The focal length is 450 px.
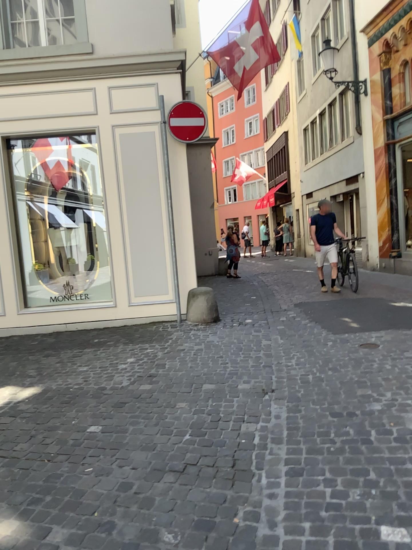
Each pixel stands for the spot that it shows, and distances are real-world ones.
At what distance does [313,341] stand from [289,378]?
1103 millimetres

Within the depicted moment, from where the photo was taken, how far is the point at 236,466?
8.45 ft

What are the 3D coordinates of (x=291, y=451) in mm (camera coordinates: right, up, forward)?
(503, -1052, 2689)

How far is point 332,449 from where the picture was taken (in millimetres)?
2662

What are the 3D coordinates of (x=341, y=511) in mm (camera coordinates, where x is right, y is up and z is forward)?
(623, -1103, 2107)

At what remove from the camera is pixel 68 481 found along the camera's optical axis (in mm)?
2512

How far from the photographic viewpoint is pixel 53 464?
2.71 meters

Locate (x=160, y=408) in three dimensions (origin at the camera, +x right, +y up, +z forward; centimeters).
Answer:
(-35, -102, 343)

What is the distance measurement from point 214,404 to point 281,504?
4.27 feet

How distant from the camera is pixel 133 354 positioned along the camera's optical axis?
4.81m

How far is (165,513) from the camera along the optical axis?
86.3 inches

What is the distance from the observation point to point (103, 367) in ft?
14.6

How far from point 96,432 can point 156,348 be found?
192 centimetres

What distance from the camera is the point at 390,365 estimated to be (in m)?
3.88

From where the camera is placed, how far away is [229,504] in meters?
2.23

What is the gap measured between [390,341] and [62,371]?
10.6 ft

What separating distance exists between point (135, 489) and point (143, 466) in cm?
23
